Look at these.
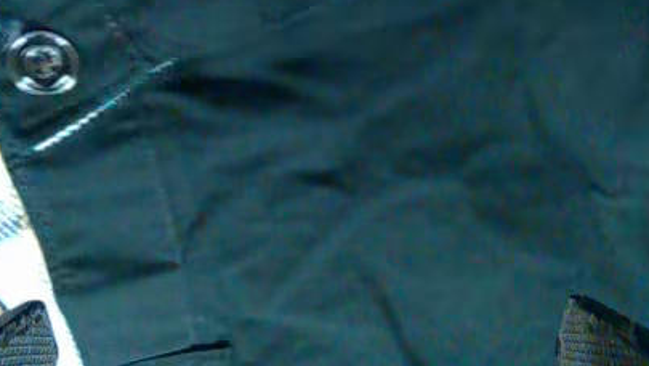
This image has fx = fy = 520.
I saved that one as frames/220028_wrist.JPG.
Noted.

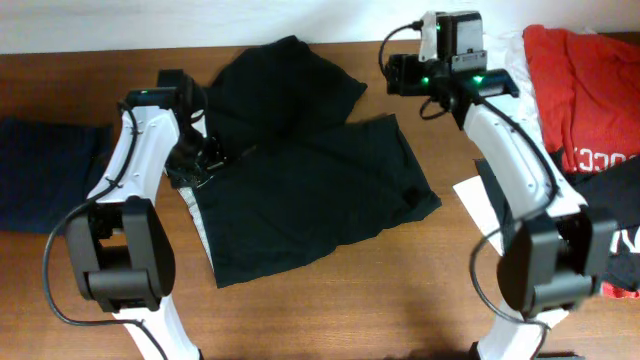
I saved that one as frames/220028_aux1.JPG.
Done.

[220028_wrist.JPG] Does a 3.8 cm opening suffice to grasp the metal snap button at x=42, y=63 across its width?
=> yes
